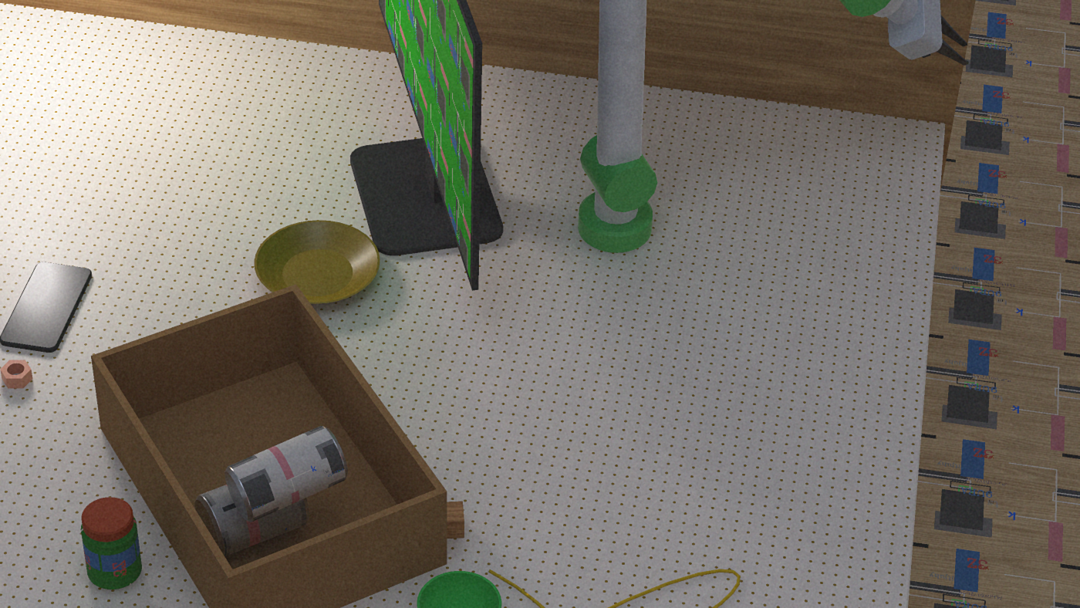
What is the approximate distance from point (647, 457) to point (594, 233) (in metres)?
0.373

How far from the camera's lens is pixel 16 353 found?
2.945 m

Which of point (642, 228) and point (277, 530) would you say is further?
point (642, 228)

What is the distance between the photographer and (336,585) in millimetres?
2638

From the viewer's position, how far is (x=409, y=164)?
3216mm

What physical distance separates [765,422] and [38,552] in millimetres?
864

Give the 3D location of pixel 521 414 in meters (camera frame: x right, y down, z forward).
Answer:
(-0.023, 0.132, 2.894)

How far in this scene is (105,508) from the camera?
103.83 inches

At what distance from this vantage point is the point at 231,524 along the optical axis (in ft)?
8.749

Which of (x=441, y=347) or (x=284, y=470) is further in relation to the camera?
(x=441, y=347)

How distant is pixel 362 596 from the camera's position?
8.772 feet

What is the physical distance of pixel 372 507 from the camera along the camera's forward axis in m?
2.773

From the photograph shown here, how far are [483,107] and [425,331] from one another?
1.489 ft

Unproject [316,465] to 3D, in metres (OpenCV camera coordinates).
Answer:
(-0.244, 0.176, 2.641)

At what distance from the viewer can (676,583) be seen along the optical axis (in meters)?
2.706

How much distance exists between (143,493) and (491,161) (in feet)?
2.415

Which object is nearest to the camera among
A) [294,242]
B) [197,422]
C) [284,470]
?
[284,470]
